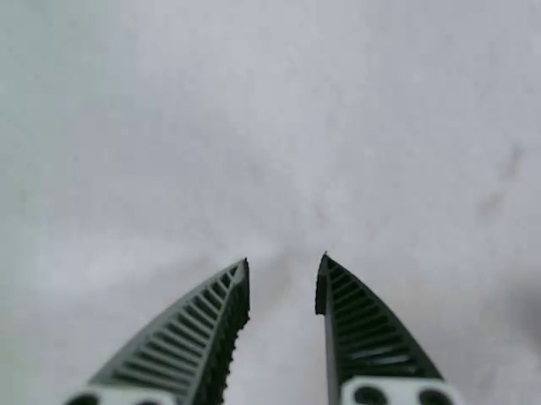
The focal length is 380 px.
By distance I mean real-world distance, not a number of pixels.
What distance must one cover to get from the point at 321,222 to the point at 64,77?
0.099m

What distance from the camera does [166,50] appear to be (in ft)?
0.413

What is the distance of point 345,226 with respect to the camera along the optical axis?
0.449ft

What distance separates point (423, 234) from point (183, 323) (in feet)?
0.300

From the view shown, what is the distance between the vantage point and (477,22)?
0.127 meters

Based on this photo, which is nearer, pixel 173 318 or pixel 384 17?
pixel 173 318

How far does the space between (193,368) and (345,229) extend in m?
0.076

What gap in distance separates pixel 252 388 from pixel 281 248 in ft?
0.183

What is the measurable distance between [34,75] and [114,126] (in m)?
0.030

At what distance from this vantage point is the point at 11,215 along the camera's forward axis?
0.435 ft

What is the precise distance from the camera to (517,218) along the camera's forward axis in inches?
5.45

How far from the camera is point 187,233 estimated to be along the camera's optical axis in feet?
0.444

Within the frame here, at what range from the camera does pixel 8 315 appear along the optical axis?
0.453 ft

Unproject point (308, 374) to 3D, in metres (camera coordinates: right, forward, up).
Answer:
(0.014, 0.145, -0.065)

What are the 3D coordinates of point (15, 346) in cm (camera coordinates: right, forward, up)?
(-9.4, 14.0, -5.2)

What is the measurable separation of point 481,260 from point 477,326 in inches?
1.01

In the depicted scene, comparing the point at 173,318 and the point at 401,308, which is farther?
the point at 401,308

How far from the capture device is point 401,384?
7.5 cm

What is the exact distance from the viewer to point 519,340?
14.6 centimetres

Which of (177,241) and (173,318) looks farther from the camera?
(177,241)

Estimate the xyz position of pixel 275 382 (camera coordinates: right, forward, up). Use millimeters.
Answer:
(2, 146, -68)
